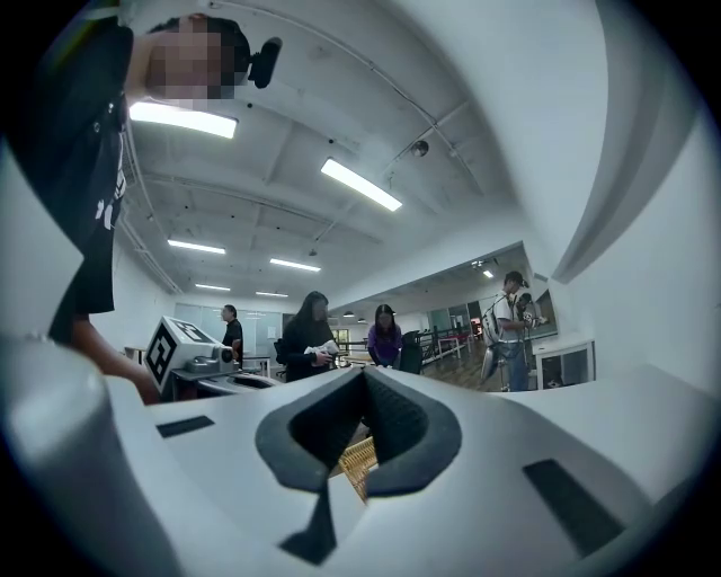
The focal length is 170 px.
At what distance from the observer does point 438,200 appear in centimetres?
280.3

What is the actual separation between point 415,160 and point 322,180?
4.776 ft

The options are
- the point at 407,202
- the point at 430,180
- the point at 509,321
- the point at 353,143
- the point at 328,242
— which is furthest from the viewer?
the point at 328,242

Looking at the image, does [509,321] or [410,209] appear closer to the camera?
[509,321]

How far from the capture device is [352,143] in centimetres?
173.3

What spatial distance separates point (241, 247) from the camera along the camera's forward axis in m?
4.35

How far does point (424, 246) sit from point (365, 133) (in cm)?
242.6

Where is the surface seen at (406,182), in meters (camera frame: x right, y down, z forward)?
(0.706, -1.604, 2.372)

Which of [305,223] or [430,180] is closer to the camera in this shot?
[430,180]

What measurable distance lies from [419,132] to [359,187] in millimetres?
1020

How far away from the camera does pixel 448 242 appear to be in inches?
117.22

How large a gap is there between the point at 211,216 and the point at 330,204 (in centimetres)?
283.9

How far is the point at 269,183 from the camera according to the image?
234.9 cm

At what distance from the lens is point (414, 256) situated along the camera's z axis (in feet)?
11.84

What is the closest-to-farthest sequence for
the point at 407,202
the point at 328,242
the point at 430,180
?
the point at 430,180 → the point at 407,202 → the point at 328,242

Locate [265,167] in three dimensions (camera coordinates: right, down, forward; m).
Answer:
(-1.447, -1.762, 2.047)

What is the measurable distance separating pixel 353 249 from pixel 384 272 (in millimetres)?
1327

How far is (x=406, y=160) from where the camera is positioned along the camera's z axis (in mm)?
1991

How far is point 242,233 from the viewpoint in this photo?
12.293 feet

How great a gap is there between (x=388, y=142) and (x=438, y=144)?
0.68m

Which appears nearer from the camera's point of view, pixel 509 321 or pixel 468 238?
pixel 509 321

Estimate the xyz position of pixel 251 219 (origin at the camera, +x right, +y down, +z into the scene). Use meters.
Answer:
(-2.483, -1.470, 3.303)

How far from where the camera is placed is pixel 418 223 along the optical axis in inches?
140.39
